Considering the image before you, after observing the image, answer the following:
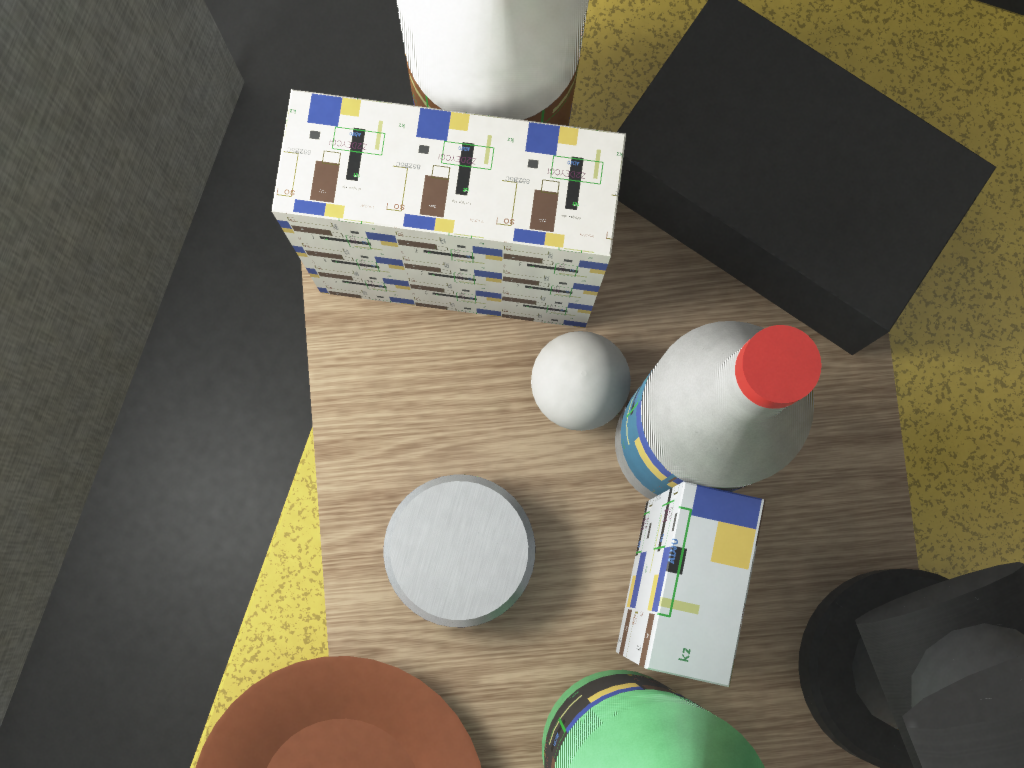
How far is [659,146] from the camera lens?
0.78 metres

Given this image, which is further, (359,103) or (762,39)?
(762,39)

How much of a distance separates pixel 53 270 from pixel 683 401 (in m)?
0.78

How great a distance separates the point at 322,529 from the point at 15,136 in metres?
0.45

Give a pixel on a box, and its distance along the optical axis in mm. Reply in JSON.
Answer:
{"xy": [691, 582], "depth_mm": 659}

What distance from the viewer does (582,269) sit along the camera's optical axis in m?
0.69

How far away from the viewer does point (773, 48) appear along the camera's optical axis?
785 mm

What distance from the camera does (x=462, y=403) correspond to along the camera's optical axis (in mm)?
837

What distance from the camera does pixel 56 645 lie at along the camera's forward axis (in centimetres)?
151.9

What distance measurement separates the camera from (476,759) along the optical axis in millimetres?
790

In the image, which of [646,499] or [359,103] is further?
[646,499]

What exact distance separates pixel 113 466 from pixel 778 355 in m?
1.15

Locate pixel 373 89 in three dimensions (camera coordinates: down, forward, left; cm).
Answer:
(-33.4, 161.0, 15.7)

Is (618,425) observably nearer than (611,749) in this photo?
No

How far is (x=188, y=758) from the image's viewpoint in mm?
1505

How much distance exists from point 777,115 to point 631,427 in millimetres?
195

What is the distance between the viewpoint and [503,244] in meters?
0.66

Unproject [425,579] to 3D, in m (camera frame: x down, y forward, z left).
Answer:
(0.108, 0.788, 0.048)
